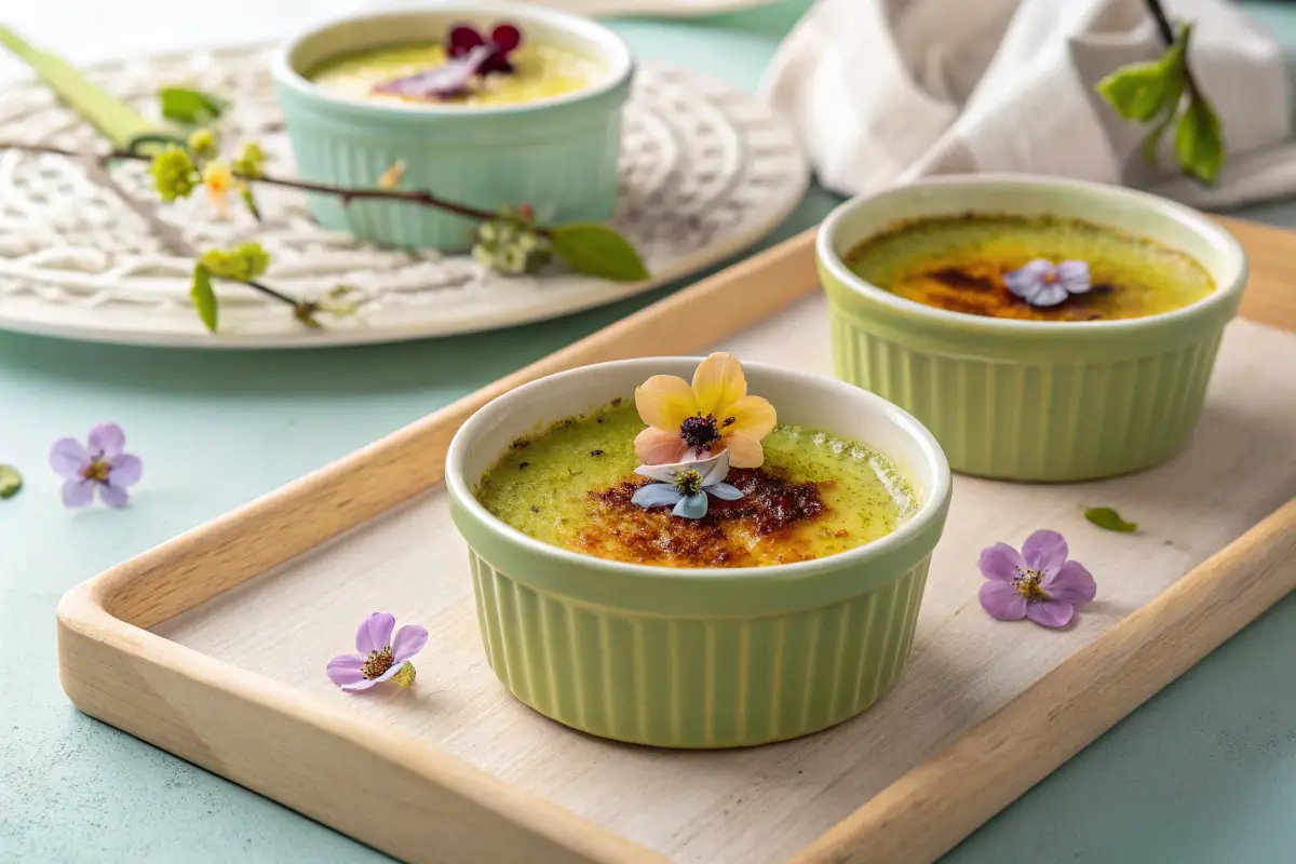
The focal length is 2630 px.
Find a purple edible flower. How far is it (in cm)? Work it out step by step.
Location: (459, 64)
Edge pixels: (376, 92), (521, 32)
Size in the image = sqrt((521 - 376)**2 + (92 - 32)**2) = 157 px
True size ~ 4.1 cm
Depth = focal length * true size / size in the image = 2630 * 4.1 / 157 = 68.7 cm
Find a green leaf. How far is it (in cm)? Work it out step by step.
Location: (597, 252)
Edge pixels: (550, 232), (648, 274)
Size in the image = sqrt((648 - 550)**2 + (274 - 232)**2) = 107 px
True size ~ 2.6 cm
Depth = focal length * true size / size in the image = 2630 * 2.6 / 107 = 63.9 cm
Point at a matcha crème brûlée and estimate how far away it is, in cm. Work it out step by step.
Location: (694, 478)
Edge pixels: (485, 474), (908, 486)
Size in the image = sqrt((908 - 485)**2 + (486 - 474)**2) = 423 px
True size ~ 7.7 cm
Depth = focal length * true size / size in the image = 2630 * 7.7 / 423 = 47.9 cm
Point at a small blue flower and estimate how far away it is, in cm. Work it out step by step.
Location: (686, 486)
Edge pixels: (630, 499), (737, 488)
Size in the image = sqrt((737 - 630)**2 + (499 - 488)**2) = 108 px
True size ~ 1.9 cm
Depth = focal length * true size / size in the image = 2630 * 1.9 / 108 = 46.3 cm
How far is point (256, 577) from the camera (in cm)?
50.6
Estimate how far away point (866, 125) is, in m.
0.72
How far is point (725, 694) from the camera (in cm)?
44.9
